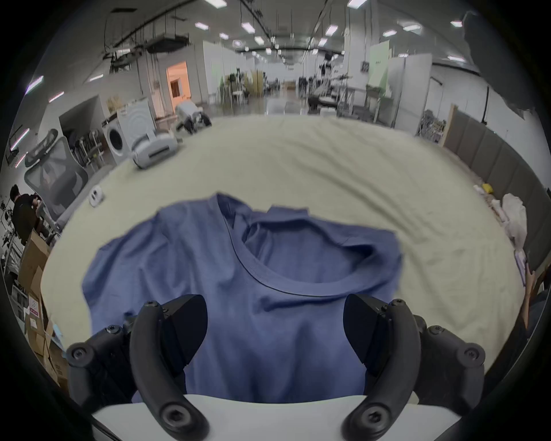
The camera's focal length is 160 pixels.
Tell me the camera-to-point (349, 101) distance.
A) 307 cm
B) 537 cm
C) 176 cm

A)

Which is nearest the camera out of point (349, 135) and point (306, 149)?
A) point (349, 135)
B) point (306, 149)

B)

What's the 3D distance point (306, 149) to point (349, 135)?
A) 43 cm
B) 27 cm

B)

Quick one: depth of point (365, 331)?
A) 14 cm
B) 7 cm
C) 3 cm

B)

